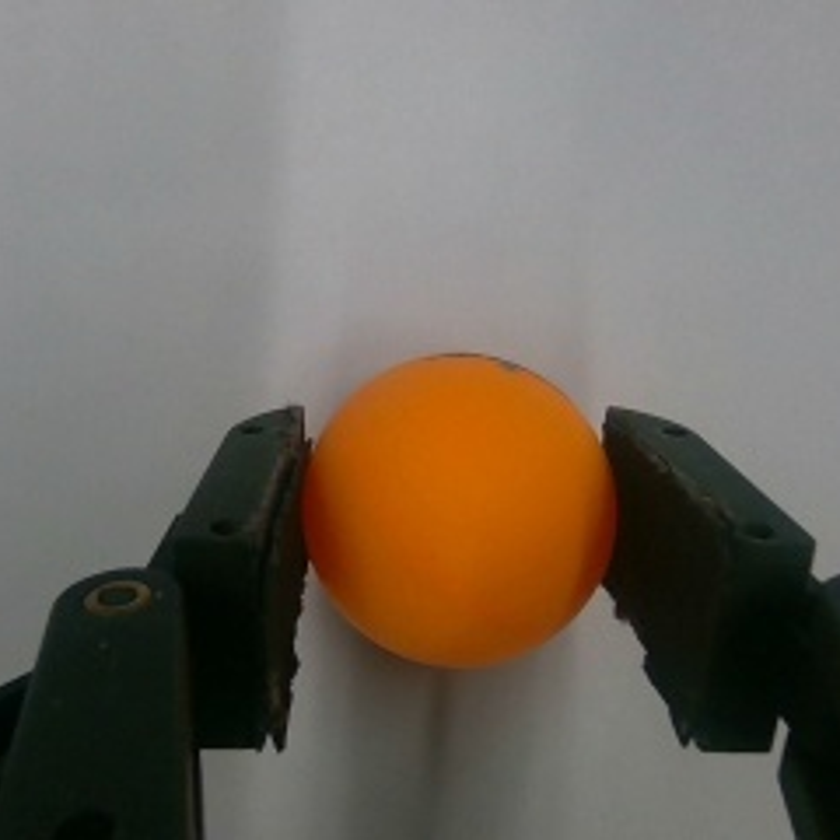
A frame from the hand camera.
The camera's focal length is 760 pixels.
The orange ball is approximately 3.4 centimetres in width.
